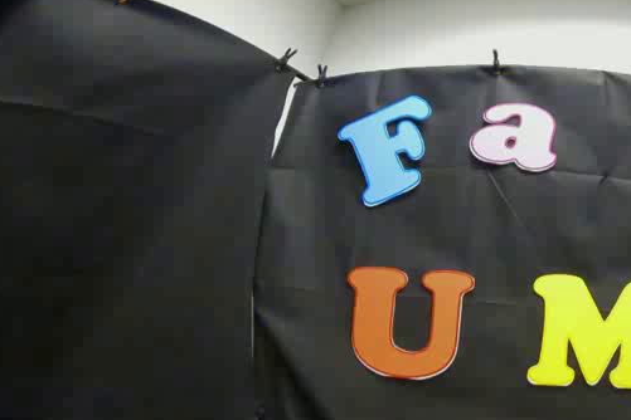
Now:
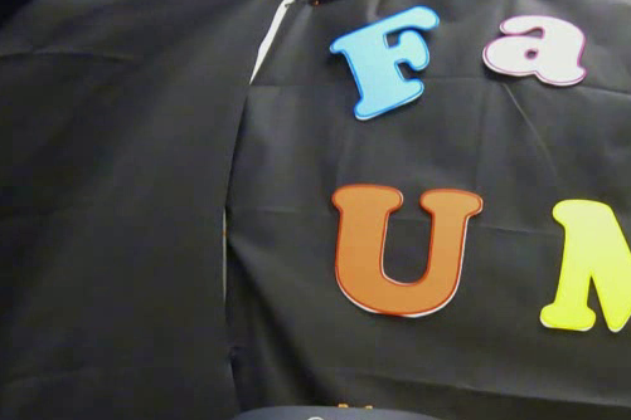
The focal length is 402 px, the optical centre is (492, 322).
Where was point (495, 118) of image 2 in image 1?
[482, 204]
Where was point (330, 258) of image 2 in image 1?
[347, 330]
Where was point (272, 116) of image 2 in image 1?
[291, 199]
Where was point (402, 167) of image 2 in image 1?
[405, 250]
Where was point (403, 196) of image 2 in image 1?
[408, 277]
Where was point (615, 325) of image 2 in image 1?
[592, 379]
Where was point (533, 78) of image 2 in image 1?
[512, 166]
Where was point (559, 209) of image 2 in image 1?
[539, 283]
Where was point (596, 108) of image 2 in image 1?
[566, 190]
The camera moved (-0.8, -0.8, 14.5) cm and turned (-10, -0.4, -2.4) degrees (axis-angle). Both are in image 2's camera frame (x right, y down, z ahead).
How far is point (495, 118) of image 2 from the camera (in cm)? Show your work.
In image 1: (482, 204)
Lens distortion: too large to triangulate
Depth: about 72.6 cm
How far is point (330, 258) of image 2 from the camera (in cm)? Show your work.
In image 1: (347, 330)
Lens distortion: too large to triangulate
Depth: about 78.6 cm
